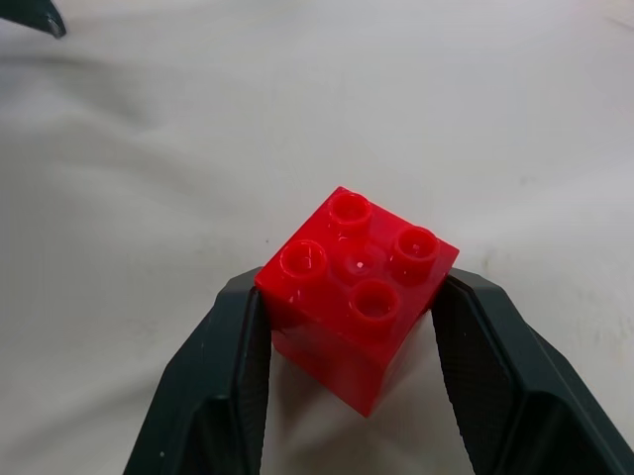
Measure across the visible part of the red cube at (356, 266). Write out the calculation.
True size ≈ 4.3 cm
Edge pixels: (301, 366), (387, 211)
Size in pixels = √((387 - 301)² + (366 - 211)²) = 177 px
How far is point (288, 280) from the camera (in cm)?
8.1
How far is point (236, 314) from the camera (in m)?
0.074
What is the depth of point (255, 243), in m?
0.127
